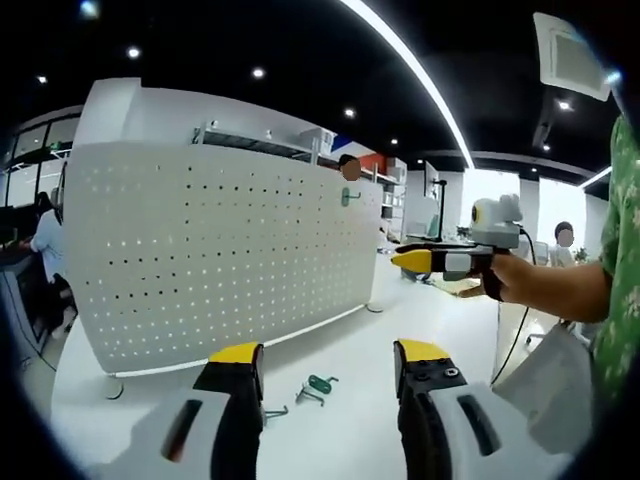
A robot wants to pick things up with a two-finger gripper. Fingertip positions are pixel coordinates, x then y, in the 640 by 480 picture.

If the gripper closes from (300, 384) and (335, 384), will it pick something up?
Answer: No

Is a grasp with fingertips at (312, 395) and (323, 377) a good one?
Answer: Yes

